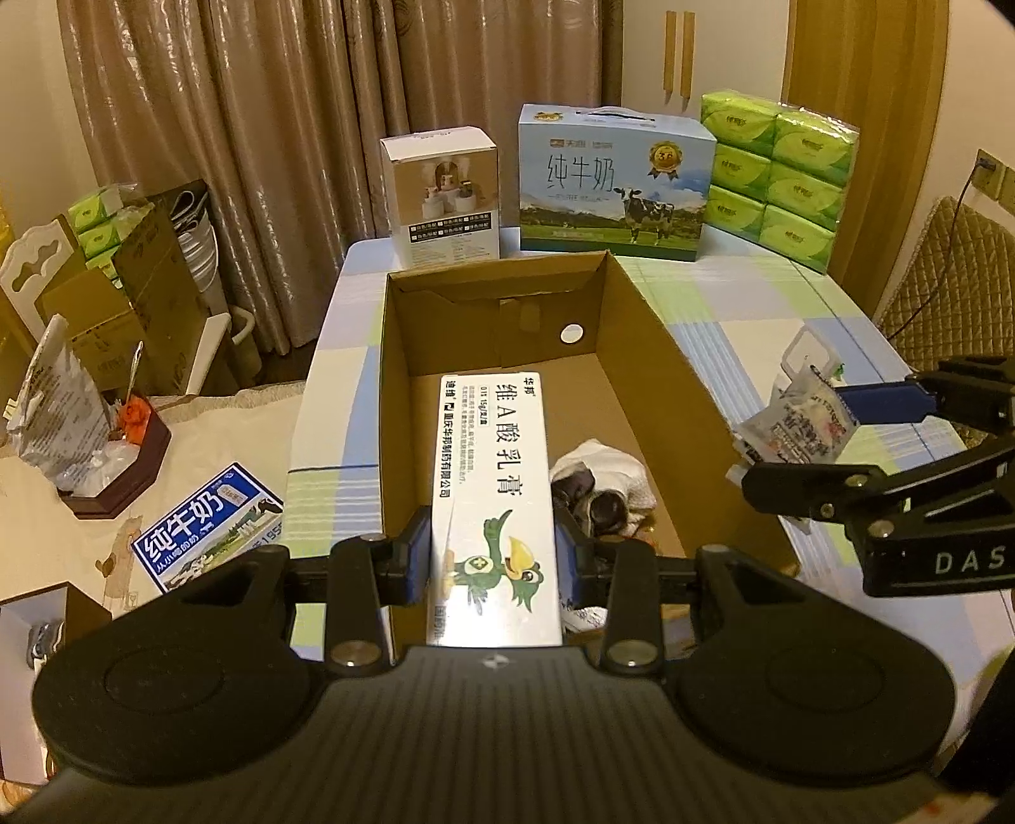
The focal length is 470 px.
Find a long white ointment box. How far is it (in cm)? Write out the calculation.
Location: (492, 489)
Edge pixels: (432, 509), (552, 509)
Size in the image = 552 − 432 = 120 px
Real size ≈ 3.7 cm
Distance = focal length × real size ÷ size in the image = 470 × 3.7 ÷ 120 = 14.5 cm
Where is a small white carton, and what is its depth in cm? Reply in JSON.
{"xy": [441, 191], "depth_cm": 54.1}
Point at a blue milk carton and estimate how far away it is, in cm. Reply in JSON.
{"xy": [613, 184], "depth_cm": 59.0}
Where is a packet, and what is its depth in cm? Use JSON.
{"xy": [797, 425], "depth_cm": 15.6}
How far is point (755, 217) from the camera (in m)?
0.671
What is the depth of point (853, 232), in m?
0.770
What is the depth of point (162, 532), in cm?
53.9
